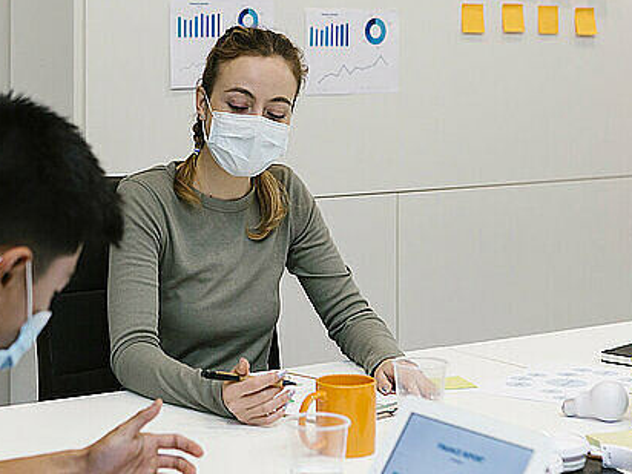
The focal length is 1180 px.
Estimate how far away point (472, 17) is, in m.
3.50
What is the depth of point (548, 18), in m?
3.64
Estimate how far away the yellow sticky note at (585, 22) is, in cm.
371.9
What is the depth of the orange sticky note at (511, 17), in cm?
356.2
